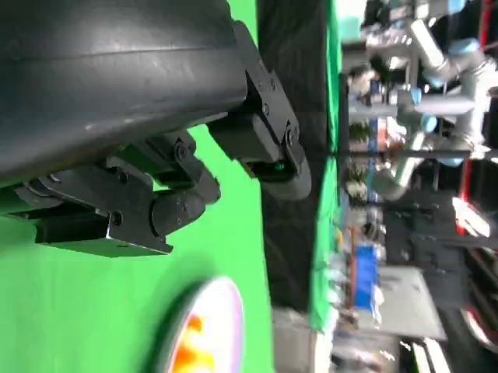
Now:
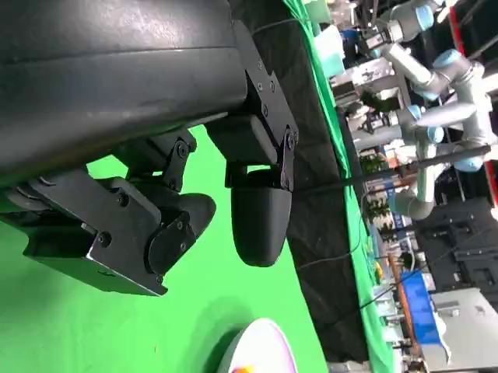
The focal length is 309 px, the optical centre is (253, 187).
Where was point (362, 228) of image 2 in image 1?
[335, 198]
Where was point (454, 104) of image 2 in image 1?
[455, 97]
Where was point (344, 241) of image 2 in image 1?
[314, 208]
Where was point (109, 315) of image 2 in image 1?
[87, 264]
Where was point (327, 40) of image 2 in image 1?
[351, 0]
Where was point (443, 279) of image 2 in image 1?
[394, 255]
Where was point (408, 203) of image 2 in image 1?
[383, 184]
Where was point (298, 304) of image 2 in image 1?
[257, 261]
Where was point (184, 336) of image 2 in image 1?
[150, 285]
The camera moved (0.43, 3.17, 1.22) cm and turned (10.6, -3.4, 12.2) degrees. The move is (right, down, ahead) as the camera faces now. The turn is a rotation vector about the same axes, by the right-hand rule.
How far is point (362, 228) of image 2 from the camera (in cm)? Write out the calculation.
In image 1: (335, 198)
Lens distortion: small
With the camera's turn undone = (335, 198) rotated by (-10.6, 3.4, -12.2) degrees = (363, 236)
Parallax in y = 236 - 228 = 8 px, too small to triangulate
Estimated depth ≈ 114.4 cm
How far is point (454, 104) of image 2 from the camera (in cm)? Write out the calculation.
In image 1: (455, 97)
Lens distortion: small
With the camera's turn undone = (455, 97) rotated by (-10.6, 3.4, -12.2) degrees = (454, 112)
Parallax in y = 112 - 104 = 8 px, too small to triangulate
Estimated depth ≈ 152.8 cm
